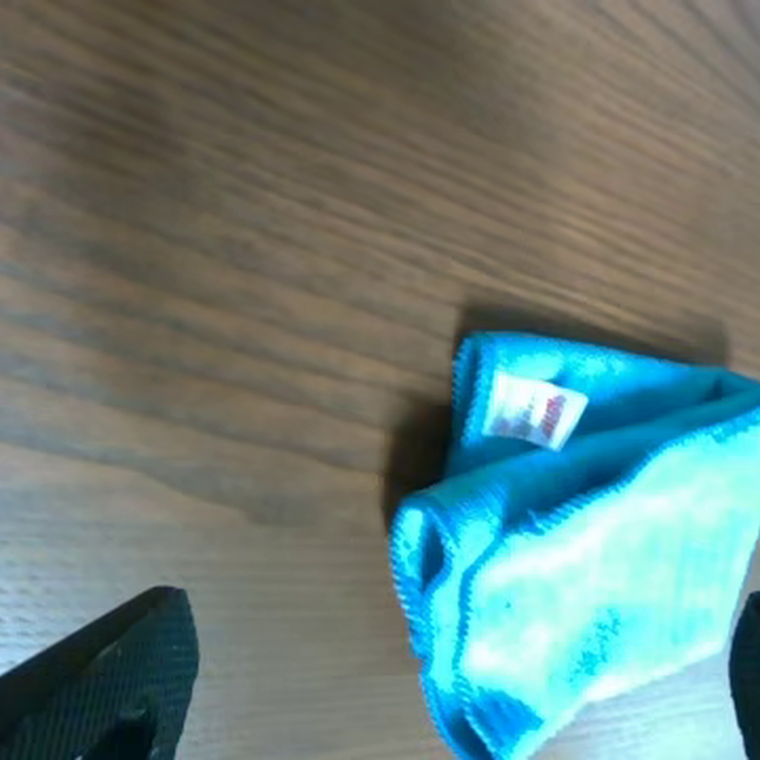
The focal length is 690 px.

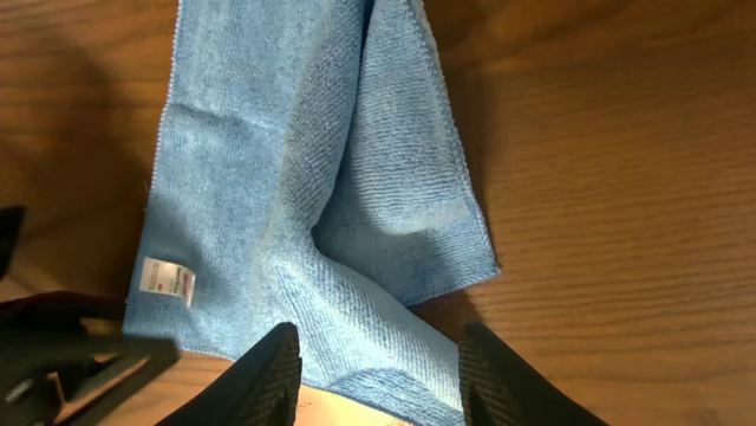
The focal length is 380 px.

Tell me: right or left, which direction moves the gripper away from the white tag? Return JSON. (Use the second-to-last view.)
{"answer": "left"}

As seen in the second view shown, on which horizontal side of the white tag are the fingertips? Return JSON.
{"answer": "right"}

